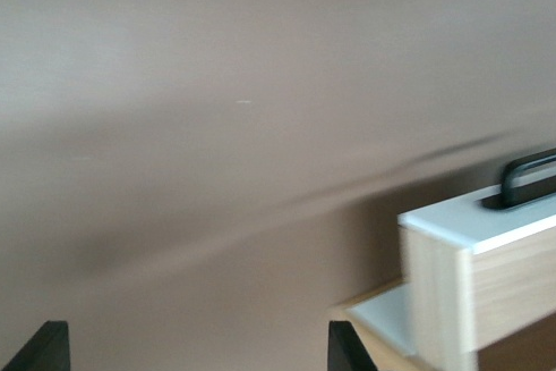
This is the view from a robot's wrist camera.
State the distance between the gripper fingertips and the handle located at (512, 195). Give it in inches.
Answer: About 14.4 inches from the handle located at (512, 195).
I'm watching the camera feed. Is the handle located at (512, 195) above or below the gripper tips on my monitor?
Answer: In the photo, the handle located at (512, 195) is above the gripper tips.
